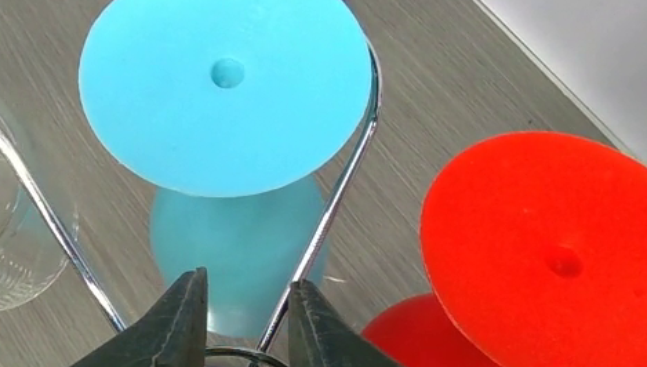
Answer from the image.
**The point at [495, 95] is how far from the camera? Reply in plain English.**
The range from the camera to the point at [495, 95] is 62.9cm.

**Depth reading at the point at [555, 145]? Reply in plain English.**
The point at [555, 145] sits 17.8cm from the camera.

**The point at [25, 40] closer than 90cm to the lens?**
Yes.

